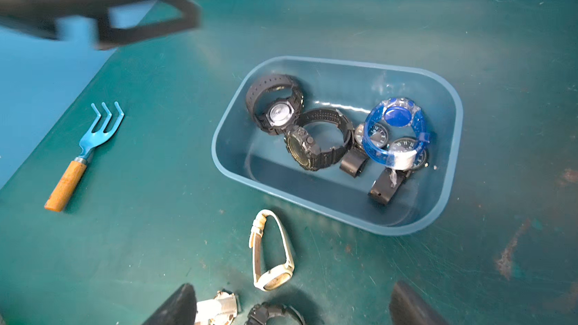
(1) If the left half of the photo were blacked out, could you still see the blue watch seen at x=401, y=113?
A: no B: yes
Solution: B
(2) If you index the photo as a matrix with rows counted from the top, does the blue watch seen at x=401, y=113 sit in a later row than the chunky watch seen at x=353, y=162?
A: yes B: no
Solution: B
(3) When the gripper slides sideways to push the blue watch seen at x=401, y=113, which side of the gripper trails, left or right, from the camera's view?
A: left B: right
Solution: A
